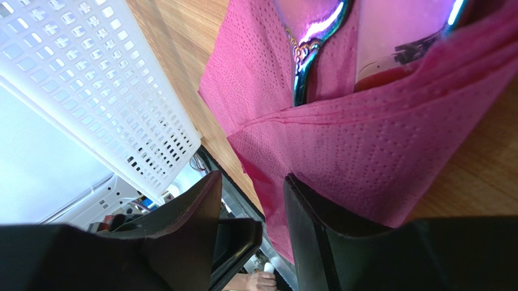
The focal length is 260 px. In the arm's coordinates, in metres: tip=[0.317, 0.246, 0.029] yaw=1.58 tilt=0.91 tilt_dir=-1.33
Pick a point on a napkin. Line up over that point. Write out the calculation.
Napkin: at (366, 144)
Where the gripper would land: (268, 164)
Gap right in the image ≈ 0.038 m
Gap up in the image ≈ 0.073 m
Image right, in the arm's axes = (cos(yaw), sin(yaw)) = (cos(1.58), sin(1.58)) = (-0.009, 1.000)
Image up, in the arm's axes = (-sin(yaw), cos(yaw)) = (-1.000, -0.009)
Move = gap right × image right + gap up × image up = 0.038 × (-0.009, 1.000) + 0.073 × (-1.000, -0.009) = (-0.073, 0.037) m
Goal = tip + move = (0.317, 0.246) + (-0.073, 0.037) = (0.244, 0.283) m
Distance to move = √((-0.073)² + 0.037²) = 0.082 m
Lined up before moving (within 0.02 m)? 0.082 ≥ 0.02, so no
